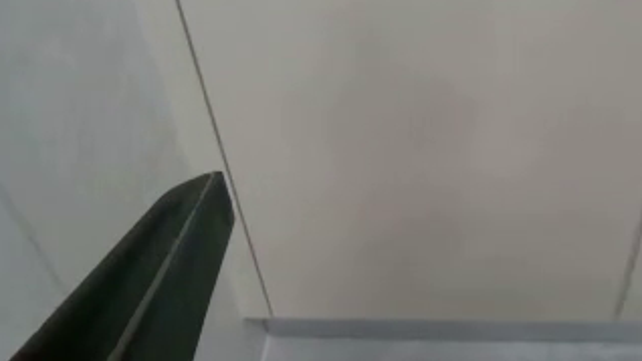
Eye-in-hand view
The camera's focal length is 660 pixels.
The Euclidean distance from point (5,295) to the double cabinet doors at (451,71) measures 34.6 centimeters.
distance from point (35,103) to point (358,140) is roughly 25.8 centimeters
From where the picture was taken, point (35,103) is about 41.7 centimeters away.
